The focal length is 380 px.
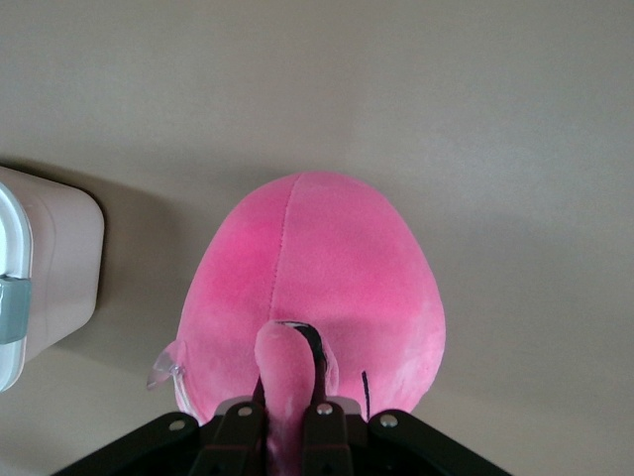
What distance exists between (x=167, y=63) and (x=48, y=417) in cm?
55.6

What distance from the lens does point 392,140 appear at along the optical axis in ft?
1.351

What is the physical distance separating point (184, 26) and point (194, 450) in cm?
46.2

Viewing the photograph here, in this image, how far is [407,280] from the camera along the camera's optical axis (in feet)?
0.627

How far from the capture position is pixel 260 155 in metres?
0.444

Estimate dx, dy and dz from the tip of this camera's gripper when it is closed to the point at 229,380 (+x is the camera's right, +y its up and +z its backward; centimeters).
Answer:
(-2.9, -0.2, -0.4)

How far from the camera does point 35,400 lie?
58.5 centimetres

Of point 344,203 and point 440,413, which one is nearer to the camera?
point 344,203

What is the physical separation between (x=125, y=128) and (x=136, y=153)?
3.3 centimetres

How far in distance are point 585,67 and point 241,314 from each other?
0.401 metres

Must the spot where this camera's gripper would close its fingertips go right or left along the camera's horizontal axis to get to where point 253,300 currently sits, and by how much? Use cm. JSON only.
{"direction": "left", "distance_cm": 1.9}

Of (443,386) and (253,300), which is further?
(443,386)

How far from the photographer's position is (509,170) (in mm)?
394

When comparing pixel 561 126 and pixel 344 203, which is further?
pixel 561 126

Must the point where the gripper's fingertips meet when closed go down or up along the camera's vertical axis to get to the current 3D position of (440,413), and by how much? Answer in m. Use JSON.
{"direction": "down", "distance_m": 0.148}

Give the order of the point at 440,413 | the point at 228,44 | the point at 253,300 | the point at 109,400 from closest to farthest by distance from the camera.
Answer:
1. the point at 253,300
2. the point at 228,44
3. the point at 440,413
4. the point at 109,400

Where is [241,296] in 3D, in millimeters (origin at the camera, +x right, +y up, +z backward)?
(-35, -25, -173)

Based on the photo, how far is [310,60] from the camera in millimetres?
414

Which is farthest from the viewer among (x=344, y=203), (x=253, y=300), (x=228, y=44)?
(x=228, y=44)

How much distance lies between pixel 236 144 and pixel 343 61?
0.495 ft

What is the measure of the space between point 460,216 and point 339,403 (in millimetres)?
326

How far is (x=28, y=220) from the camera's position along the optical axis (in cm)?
36.1

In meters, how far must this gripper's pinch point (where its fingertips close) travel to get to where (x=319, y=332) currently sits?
0.022

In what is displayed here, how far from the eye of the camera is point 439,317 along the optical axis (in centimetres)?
20.1

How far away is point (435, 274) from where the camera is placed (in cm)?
42.9

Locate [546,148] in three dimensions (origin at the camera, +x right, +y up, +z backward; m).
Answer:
(0.229, 0.092, -0.383)

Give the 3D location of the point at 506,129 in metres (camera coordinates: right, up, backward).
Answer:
(0.191, 0.112, -0.388)
